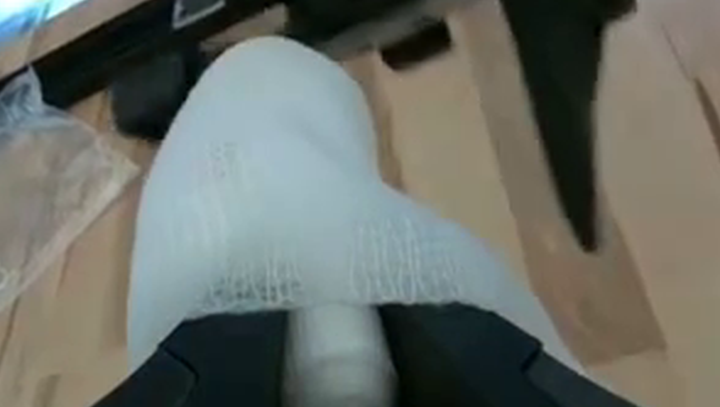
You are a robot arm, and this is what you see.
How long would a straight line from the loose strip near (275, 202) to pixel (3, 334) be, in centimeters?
approximately 49.6 cm

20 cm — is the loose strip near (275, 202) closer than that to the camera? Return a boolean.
true

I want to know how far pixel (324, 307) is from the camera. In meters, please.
approximately 0.092 m

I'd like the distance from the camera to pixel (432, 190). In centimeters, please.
approximately 44.0 cm

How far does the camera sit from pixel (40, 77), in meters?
approximately 0.710 m

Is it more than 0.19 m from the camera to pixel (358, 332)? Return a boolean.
false

